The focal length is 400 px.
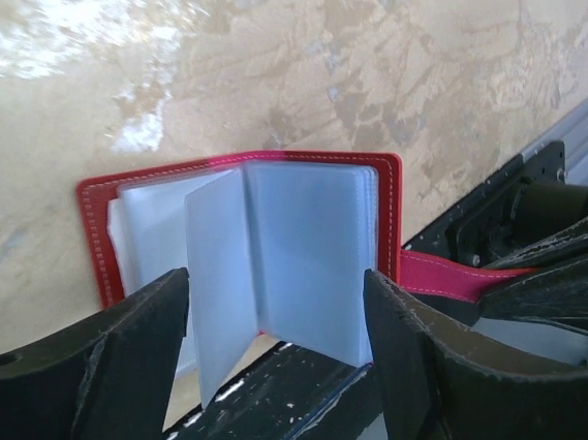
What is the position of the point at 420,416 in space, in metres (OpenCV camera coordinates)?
(0.027, 0.042, 0.086)

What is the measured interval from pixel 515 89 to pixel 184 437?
1.214 feet

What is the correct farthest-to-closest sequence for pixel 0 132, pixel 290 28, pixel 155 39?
pixel 290 28 > pixel 155 39 > pixel 0 132

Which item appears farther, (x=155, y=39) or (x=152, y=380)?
(x=155, y=39)

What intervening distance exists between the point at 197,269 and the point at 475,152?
0.261m

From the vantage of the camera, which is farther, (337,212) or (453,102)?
(453,102)

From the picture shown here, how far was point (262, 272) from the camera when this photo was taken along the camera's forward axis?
0.202 meters

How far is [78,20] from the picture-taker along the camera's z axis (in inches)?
5.84

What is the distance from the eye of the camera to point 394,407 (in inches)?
4.19

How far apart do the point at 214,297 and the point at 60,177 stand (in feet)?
0.265

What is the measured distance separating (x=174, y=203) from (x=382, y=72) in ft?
0.517

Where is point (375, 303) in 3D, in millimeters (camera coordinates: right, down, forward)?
(26, 26, 128)

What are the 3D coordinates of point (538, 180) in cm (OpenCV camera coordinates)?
(23.3, -3.8, 37.8)

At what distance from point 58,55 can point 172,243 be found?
0.272ft

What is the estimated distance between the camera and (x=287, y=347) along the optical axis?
24.3cm

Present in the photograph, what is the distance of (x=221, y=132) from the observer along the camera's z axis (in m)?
0.192

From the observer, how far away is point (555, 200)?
0.328 metres

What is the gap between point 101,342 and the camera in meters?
0.084

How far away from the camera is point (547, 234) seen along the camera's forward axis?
329 mm

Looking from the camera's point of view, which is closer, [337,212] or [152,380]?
[152,380]

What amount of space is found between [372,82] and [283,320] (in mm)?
151

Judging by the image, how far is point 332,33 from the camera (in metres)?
0.220

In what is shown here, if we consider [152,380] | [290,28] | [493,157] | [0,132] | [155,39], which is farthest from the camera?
[493,157]
